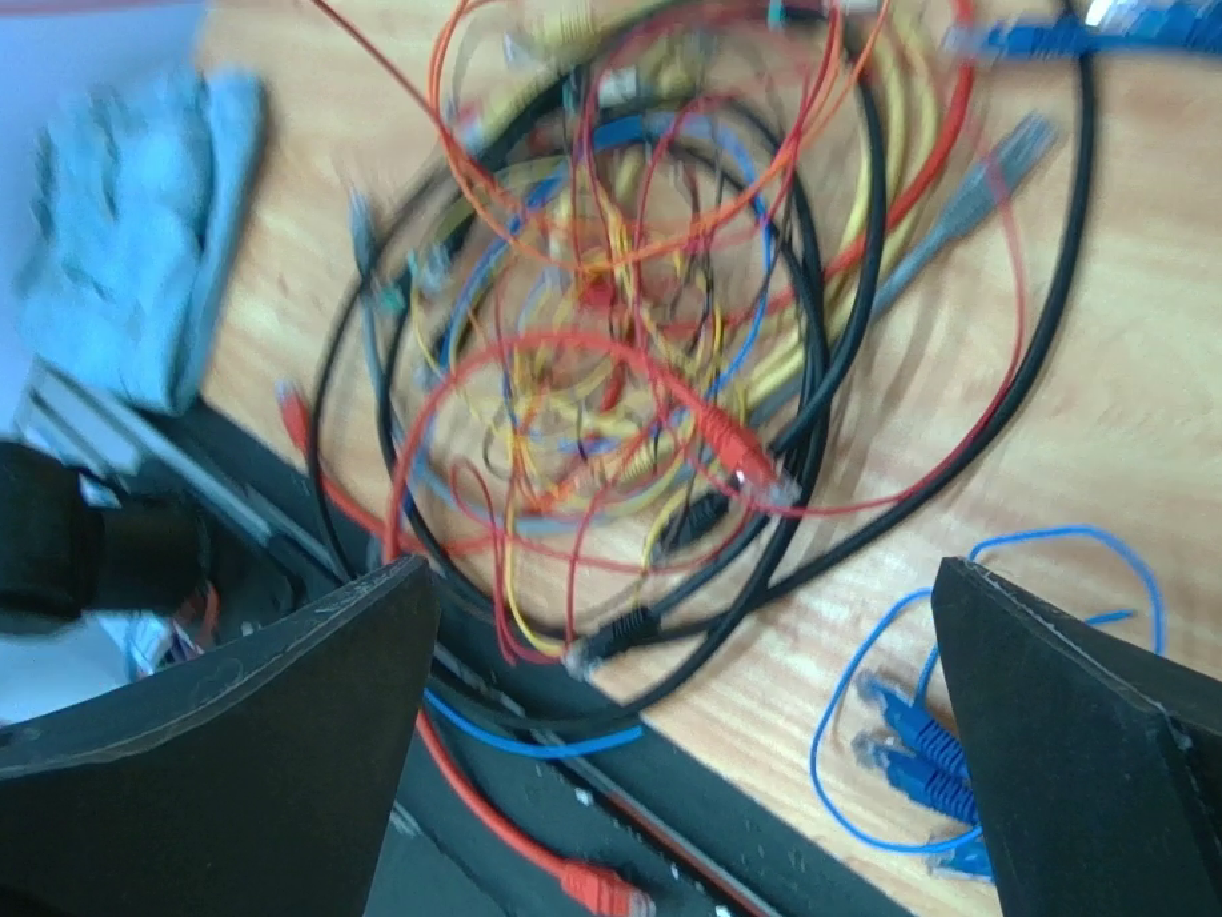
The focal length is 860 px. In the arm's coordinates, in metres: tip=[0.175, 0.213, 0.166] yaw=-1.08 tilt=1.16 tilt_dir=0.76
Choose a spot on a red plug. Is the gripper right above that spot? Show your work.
Red plug: at (600, 891)
Spot straight below the gripper: (935, 608)
Offset right in the image ≈ -0.129 m
Offset up in the image ≈ -0.101 m
Image right, in the arm's axes = (cos(yaw), sin(yaw)) = (cos(-1.08), sin(-1.08)) = (0.471, -0.882)
Image up, in the arm's axes = (-sin(yaw), cos(yaw)) = (0.882, 0.471)
Move = offset right * image right + offset up * image up = -0.129 * (0.471, -0.882) + (-0.101) * (0.882, 0.471) = (-0.150, 0.066) m
Target = tip + move = (0.175, 0.213) + (-0.150, 0.066) = (0.025, 0.279) m
Distance to move = sqrt((-0.150)^2 + 0.066^2) = 0.164 m
Lined up (within 0.02 m)? 0.164 >= 0.02, so no
